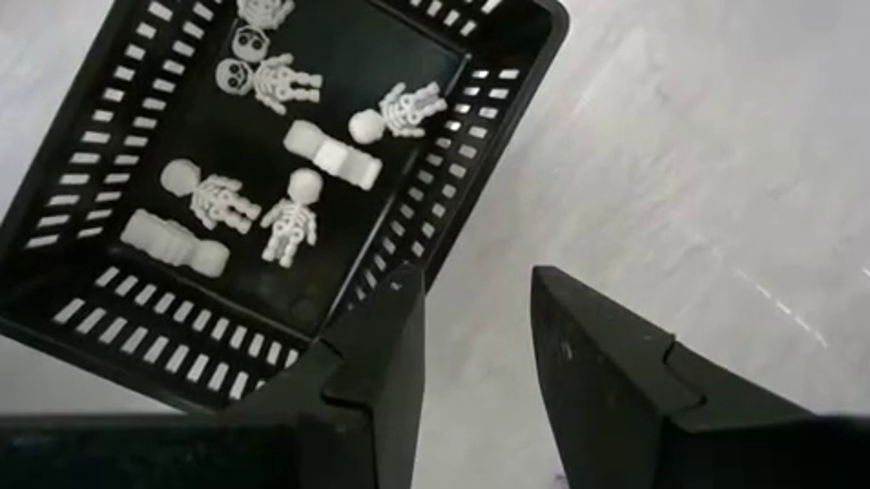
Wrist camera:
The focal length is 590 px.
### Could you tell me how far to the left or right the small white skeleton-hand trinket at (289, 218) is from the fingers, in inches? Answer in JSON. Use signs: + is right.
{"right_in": -2.3}

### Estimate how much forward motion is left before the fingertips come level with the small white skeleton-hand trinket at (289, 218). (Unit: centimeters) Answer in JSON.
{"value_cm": 9.6}

